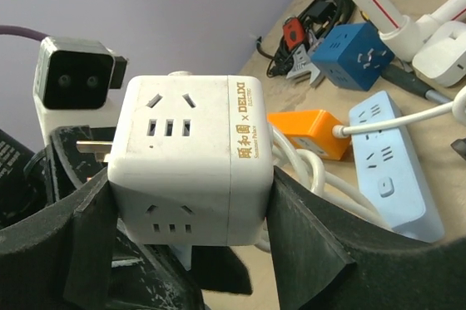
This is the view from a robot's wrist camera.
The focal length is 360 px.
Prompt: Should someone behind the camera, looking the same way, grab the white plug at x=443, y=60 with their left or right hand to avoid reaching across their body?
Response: right

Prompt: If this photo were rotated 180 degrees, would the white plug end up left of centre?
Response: yes

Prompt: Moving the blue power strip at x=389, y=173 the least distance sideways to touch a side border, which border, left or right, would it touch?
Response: right

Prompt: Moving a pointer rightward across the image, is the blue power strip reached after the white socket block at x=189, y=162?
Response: yes

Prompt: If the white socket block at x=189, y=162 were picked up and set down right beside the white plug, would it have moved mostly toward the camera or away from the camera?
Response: away from the camera

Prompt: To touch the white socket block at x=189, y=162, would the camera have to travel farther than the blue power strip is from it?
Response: no

